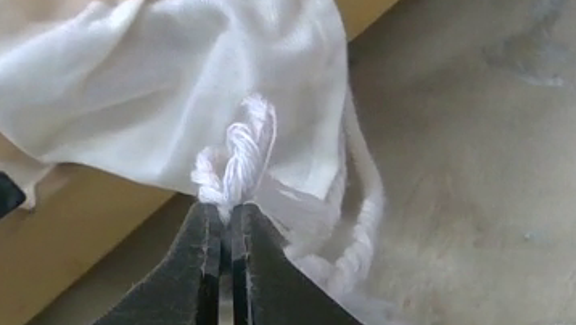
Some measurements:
Say the depth of the point at (234, 95). (in cm) Tell me briefly.
Answer:
The camera is 20.5 centimetres from the point at (234, 95).
Now find how far the point at (356, 61) is from the point at (234, 95). (in cm) Tell me briefly.
Answer:
I'd say 11.5 centimetres.
The point at (356, 61) — depth (cm)? Tell me briefly.
Answer:
It's about 30.8 centimetres away.
I need to know which of the point at (37, 238) and the point at (142, 155) is farther from the camera. Tell me briefly.
Answer:
That's the point at (37, 238).
Camera-to-point at (73, 23) range (cm)? Tell me briefly.
Answer:
Looks like 20.4 centimetres.
Tell me how far into the scene the point at (539, 124) sits, measured from the camera. (in cm) Tell me briefly.
Answer:
Around 26.4 centimetres.
How far away from the viewer does the point at (497, 73) sit (cm)? Tell me briefly.
Answer:
It's about 27.6 centimetres away.
